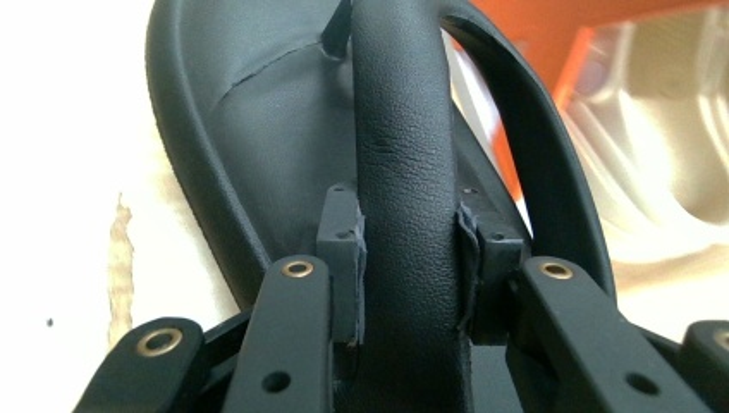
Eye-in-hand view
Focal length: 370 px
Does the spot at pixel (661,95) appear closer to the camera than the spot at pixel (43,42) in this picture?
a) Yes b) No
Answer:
b) No
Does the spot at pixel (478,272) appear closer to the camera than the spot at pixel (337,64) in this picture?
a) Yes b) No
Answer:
a) Yes
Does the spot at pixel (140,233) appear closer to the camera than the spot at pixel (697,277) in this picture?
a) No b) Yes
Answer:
b) Yes
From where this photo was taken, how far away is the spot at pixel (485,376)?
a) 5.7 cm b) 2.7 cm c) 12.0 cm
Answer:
c) 12.0 cm
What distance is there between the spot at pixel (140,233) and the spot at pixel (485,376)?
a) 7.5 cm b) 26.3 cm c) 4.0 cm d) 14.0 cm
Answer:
d) 14.0 cm
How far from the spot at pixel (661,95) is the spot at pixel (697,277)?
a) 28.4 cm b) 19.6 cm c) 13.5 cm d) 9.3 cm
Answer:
c) 13.5 cm
